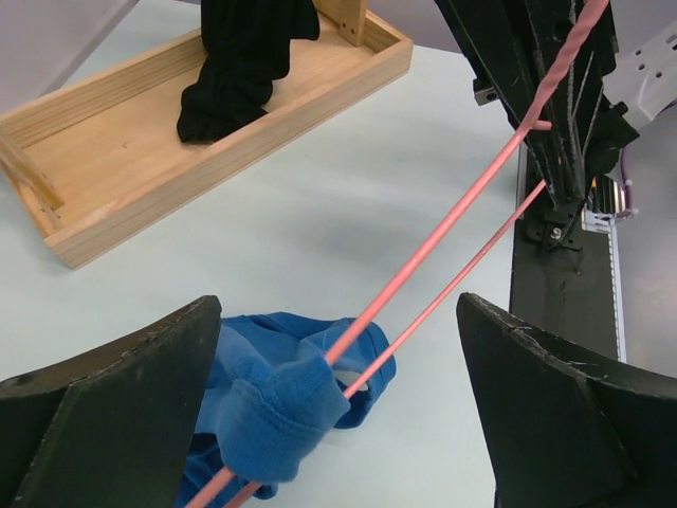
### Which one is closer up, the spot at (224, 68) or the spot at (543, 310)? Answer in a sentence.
Of the spot at (224, 68) and the spot at (543, 310), the shallower in depth is the spot at (543, 310).

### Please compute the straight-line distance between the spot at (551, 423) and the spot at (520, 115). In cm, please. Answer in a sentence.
Between the spot at (551, 423) and the spot at (520, 115), the distance is 17.8 centimeters.

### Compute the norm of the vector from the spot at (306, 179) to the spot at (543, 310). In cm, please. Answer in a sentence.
As the crow flies, the spot at (306, 179) to the spot at (543, 310) is 33.7 centimeters.

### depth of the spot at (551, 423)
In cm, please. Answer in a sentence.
The camera sees the spot at (551, 423) at a depth of 8.3 centimeters.

